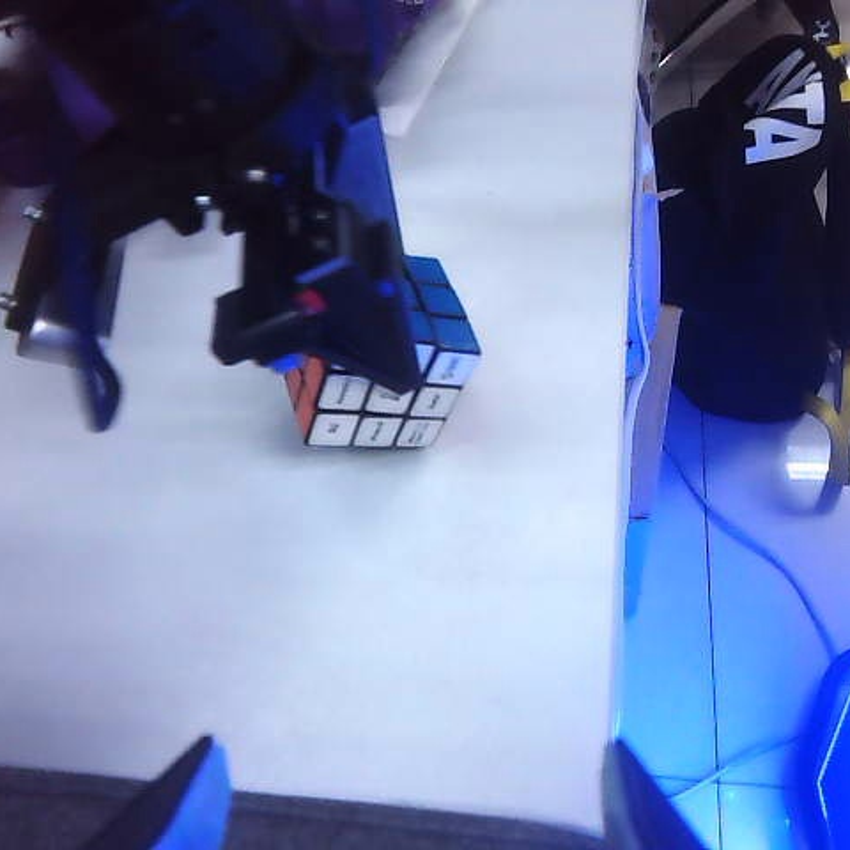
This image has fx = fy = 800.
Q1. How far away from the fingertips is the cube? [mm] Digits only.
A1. 223

